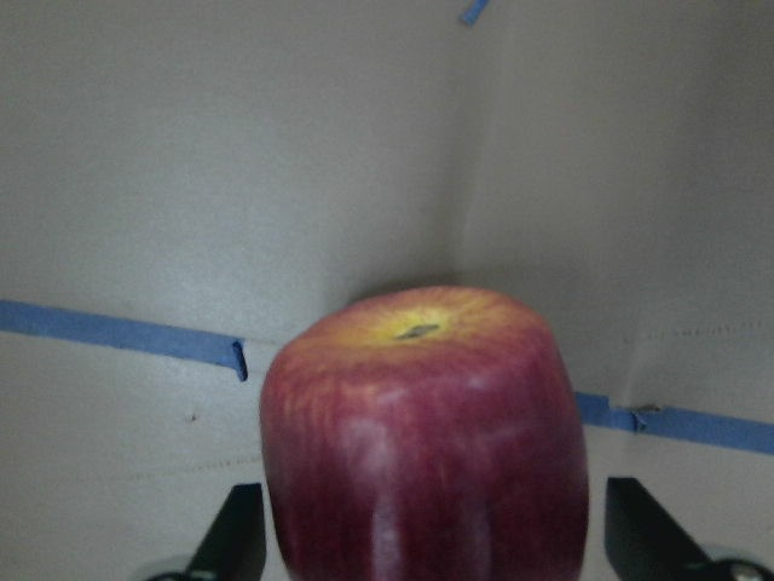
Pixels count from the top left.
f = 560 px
lateral/vertical alignment correction for the apple For the TCP to aim directly at the apple, the required in-plane correction is 0.5 centimeters left and 3.4 centimeters up.
Tell me the distance from the camera to the apple. Looking through the camera, the apple is about 11.1 centimeters away.
